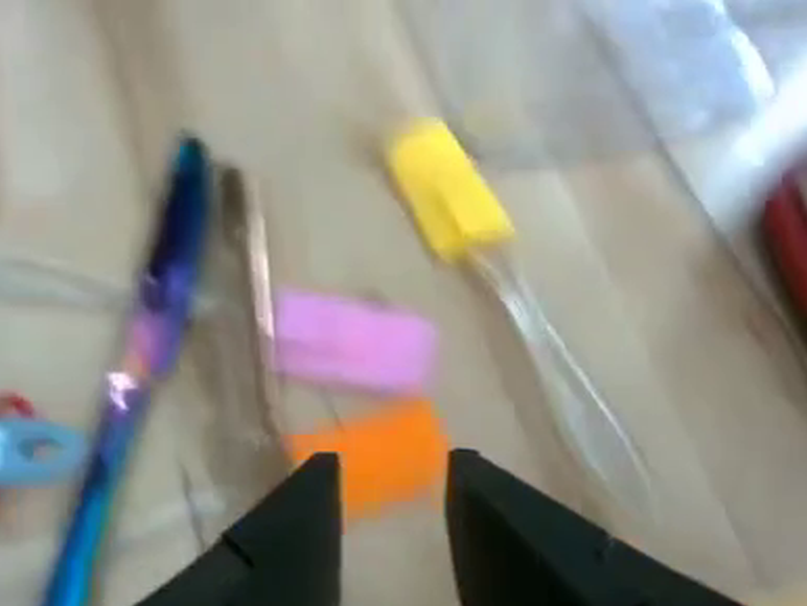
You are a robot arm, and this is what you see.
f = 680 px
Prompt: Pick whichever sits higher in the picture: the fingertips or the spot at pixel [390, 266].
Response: The spot at pixel [390, 266].

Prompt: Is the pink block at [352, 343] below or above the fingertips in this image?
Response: Above.

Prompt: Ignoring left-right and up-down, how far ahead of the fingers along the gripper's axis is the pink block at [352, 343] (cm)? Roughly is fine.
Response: 15 cm.

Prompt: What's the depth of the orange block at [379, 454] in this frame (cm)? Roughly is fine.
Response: 25 cm.

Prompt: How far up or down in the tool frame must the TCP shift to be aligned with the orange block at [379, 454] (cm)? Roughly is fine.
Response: Down: 6 cm.

